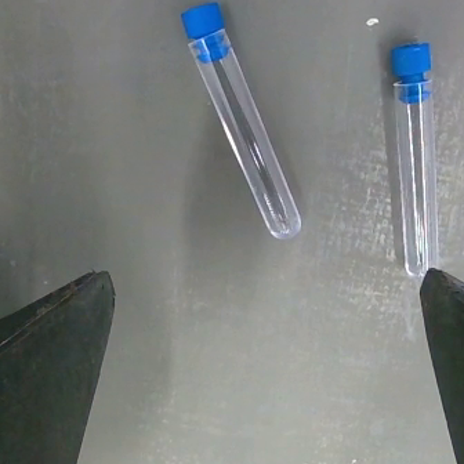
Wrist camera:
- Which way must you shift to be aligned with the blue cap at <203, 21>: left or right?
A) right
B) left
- B) left
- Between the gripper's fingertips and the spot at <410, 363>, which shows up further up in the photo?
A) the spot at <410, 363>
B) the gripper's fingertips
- B) the gripper's fingertips
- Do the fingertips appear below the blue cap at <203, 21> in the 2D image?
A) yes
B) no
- A) yes
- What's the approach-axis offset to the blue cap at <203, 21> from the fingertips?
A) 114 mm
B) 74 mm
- B) 74 mm
